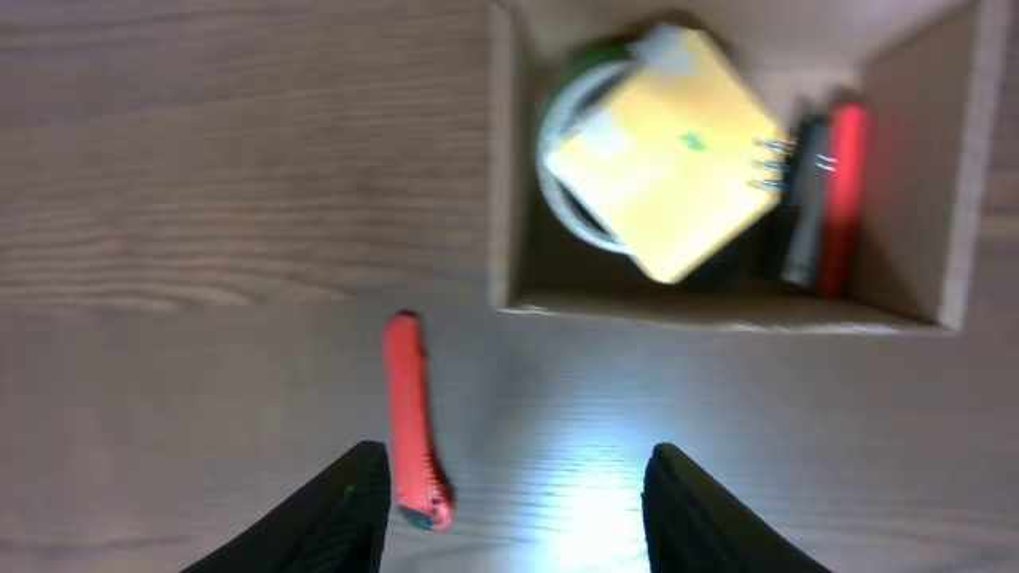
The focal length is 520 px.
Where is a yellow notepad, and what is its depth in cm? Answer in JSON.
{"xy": [656, 159], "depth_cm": 21.2}
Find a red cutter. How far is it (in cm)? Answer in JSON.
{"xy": [422, 487], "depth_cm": 35.2}
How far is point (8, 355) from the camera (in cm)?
41.6
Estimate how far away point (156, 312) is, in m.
0.388
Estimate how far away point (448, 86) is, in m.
0.329
